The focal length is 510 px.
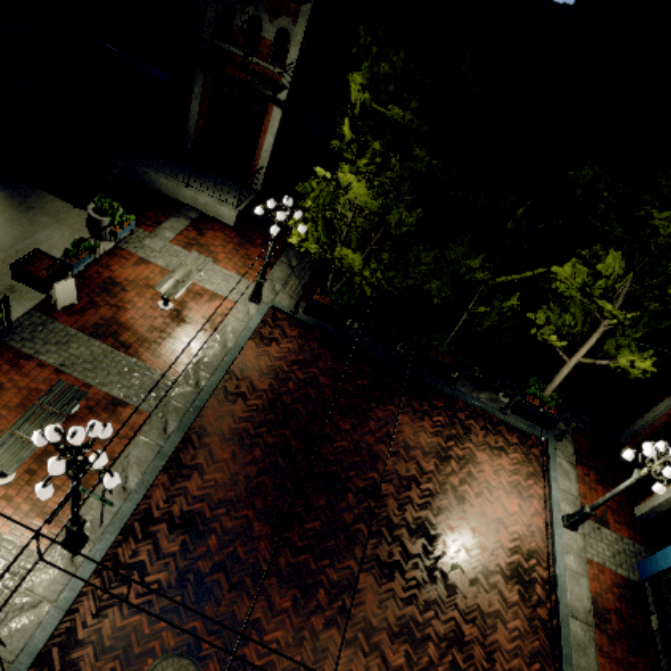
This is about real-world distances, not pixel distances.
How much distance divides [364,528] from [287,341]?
19.8 feet

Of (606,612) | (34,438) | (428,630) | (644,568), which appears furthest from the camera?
(644,568)

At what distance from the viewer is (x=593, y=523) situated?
47.2 feet

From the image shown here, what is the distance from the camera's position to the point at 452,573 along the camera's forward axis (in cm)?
1179

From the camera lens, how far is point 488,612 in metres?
11.4

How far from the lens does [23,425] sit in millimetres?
9745

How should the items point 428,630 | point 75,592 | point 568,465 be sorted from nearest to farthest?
point 75,592, point 428,630, point 568,465

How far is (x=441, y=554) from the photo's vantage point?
12051 millimetres

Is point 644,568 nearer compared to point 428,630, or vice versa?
point 428,630

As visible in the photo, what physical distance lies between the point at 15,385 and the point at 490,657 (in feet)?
39.0

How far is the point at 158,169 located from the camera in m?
18.4

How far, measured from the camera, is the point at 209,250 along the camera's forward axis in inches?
668

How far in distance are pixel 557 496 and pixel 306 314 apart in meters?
9.00

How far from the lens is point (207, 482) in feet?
36.5

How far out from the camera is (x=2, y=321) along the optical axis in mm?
11701

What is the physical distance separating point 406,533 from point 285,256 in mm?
10336

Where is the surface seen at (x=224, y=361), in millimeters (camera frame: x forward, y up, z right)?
(13650, -719, -3047)

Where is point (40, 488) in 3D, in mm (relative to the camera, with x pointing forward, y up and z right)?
(6653, -2110, -4070)

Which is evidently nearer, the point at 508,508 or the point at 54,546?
the point at 54,546

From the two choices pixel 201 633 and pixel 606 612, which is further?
pixel 606 612

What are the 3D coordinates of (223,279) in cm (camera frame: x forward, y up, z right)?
(1613, 180, -363)

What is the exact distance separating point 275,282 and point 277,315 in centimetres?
151

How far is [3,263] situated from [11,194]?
11.1ft
